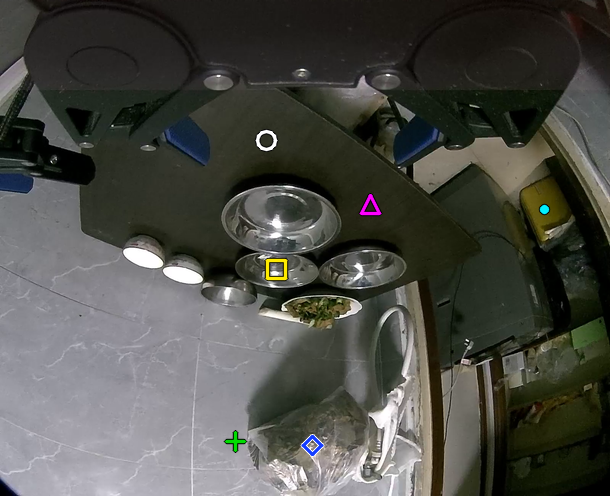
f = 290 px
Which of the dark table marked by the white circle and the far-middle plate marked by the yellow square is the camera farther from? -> far-middle plate
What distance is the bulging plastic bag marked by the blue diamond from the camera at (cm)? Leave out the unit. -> 47.0
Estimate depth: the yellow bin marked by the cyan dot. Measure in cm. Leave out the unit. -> 119.1
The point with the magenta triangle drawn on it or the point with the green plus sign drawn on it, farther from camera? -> point with the green plus sign drawn on it
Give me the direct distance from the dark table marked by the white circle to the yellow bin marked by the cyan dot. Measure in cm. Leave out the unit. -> 169.7
